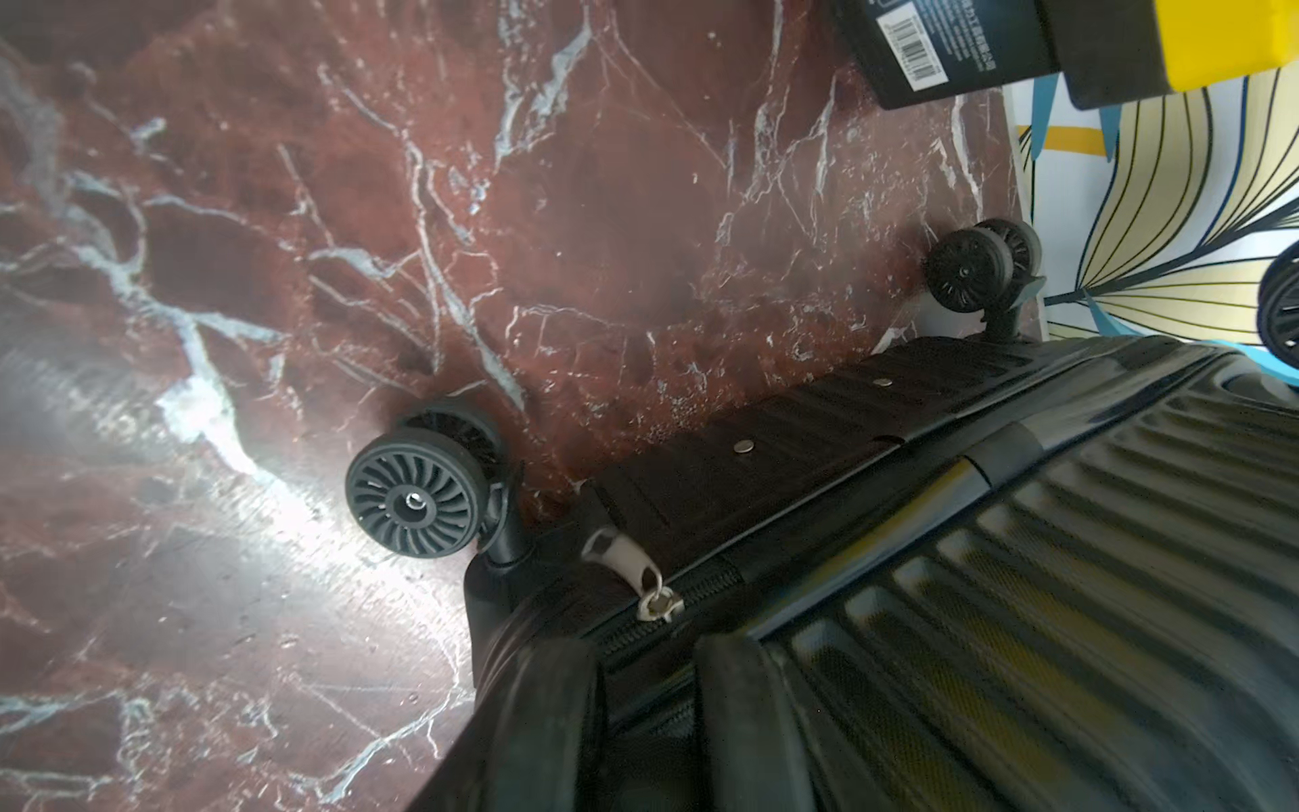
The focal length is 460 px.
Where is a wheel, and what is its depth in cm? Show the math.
Position in the image: (967, 266)
Edges: (957, 231), (982, 309)
Apparent span = sqrt((982 - 957)^2 + (309 - 231)^2) = 82 px
Real span: about 5.0 cm
Depth = focal length * real span / apparent span = 460 * 5.0 / 82 = 28.0 cm
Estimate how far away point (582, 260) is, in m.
0.223
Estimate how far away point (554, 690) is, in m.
0.072
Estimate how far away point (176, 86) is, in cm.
15.1
